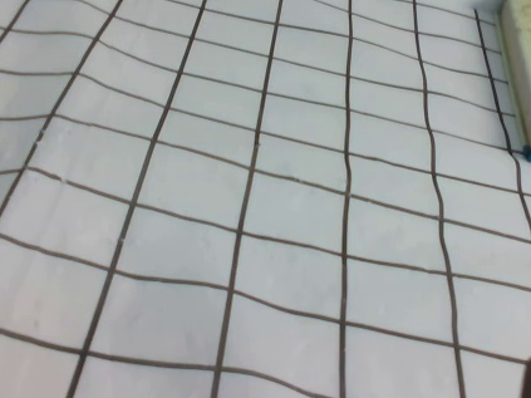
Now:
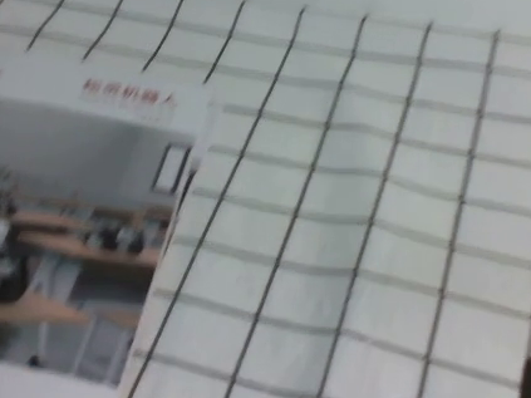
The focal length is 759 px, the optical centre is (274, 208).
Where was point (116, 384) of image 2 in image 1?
out of view
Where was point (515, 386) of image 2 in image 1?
[230, 226]
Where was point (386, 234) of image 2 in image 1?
[92, 84]
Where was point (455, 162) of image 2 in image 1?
[175, 41]
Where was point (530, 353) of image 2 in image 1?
[247, 199]
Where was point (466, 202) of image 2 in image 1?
[185, 73]
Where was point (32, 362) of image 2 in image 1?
out of view
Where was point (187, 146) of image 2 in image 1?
out of view
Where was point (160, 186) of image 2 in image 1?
out of view
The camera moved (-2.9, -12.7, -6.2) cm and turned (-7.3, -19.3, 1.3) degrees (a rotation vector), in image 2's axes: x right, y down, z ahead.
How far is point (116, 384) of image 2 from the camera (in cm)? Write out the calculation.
Match in image 1: out of view, so can't triangulate
Depth by eye ~ 39.8 cm
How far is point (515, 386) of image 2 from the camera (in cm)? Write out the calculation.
Match in image 1: (230, 226)
Lens distortion: small
With the camera's turn undone = (230, 226) rotated by (7.3, 19.3, -1.3) degrees = (491, 125)
Disparity in y = 125 - 386 = -261 px
Pixels from centre = 125 - 208 = -83 px
Depth = (focal length * move down - pixels from centre * move ahead) / disparity = (759 * (-12.7) - (-83) * (-6.2)) / (-261) = (-9639.3 - 514.6) / (-261) = -10153.9 / (-261) = 38.9 cm
